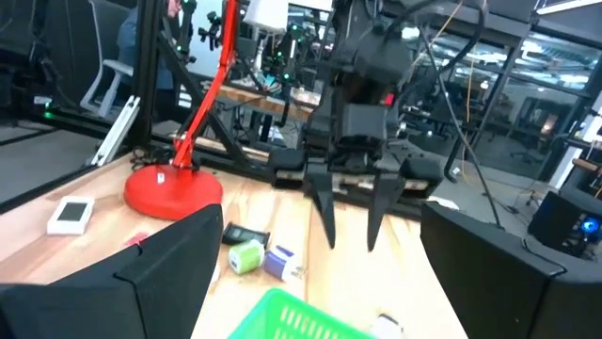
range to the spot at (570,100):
4324 millimetres.
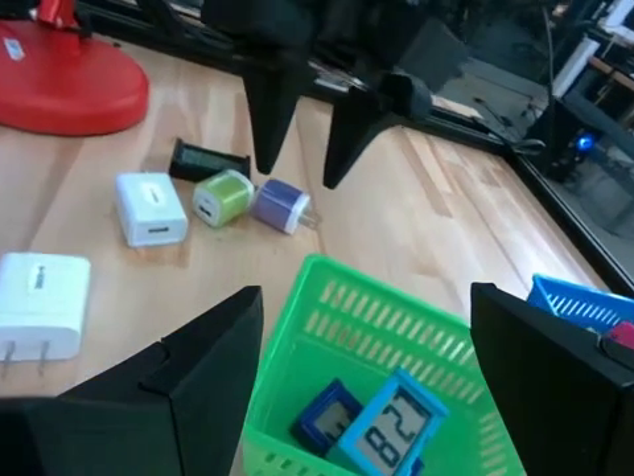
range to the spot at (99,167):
321 millimetres.
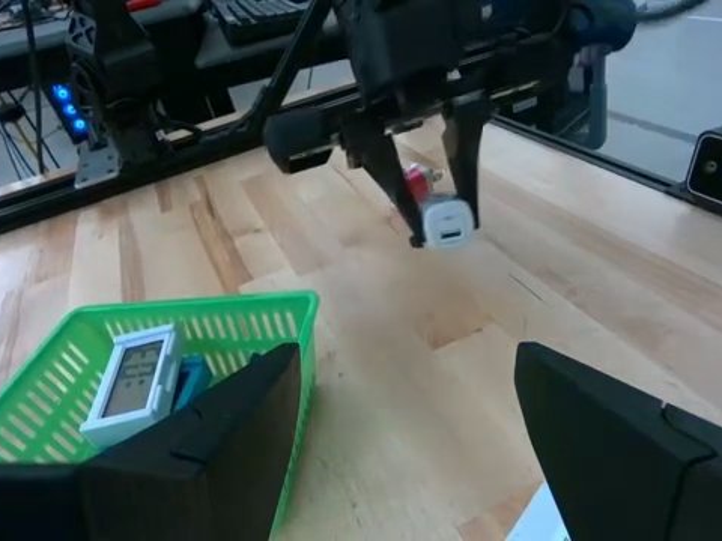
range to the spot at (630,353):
251 millimetres.
